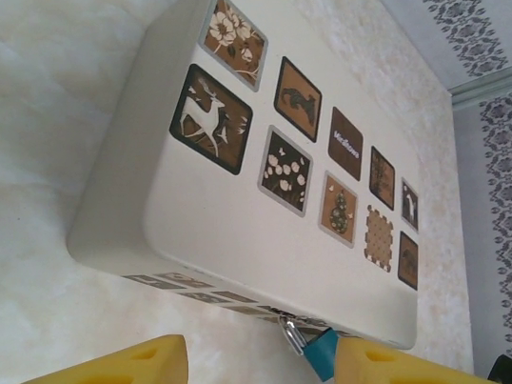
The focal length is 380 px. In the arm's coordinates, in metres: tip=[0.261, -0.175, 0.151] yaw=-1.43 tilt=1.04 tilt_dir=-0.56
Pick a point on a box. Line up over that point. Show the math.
Box: pixel (252, 190)
Spot straight below the gripper: (54, 335)
Offset right in the picture ~ 0.049 m
Offset up in the picture ~ 0.069 m
Picture right, in the arm's axes = (cos(yaw), sin(yaw)) = (cos(-1.43), sin(-1.43)) = (0.140, -0.990)
Picture up, in the arm's axes = (-sin(yaw), cos(yaw)) = (0.990, 0.140)
Move = offset right * picture right + offset up * picture up = 0.049 * (0.140, -0.990) + 0.069 * (0.990, 0.140) = (0.075, -0.039) m
New position = tip + move = (0.261, -0.175) + (0.075, -0.039) = (0.336, -0.214) m
Distance to move = sqrt(0.075**2 + (-0.039)**2) = 0.085 m
Already lined up (within 0.02 m)? 0.085 >= 0.02, so no
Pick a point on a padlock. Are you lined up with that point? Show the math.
Padlock: pixel (318, 352)
Spot straight below the gripper: (54, 335)
Offset right in the picture ~ 0.132 m
Offset up in the picture ~ -0.010 m
Picture right, in the arm's axes = (cos(yaw), sin(yaw)) = (cos(-1.43), sin(-1.43)) = (0.140, -0.990)
Picture up, in the arm's axes = (-sin(yaw), cos(yaw)) = (0.990, 0.140)
Move = offset right * picture right + offset up * picture up = 0.132 * (0.140, -0.990) + (-0.010) * (0.990, 0.140) = (0.009, -0.132) m
New position = tip + move = (0.261, -0.175) + (0.009, -0.132) = (0.270, -0.307) m
Distance to move = sqrt(0.009**2 + (-0.132)**2) = 0.132 m
Lined up (within 0.02 m)? 0.132 >= 0.02, so no
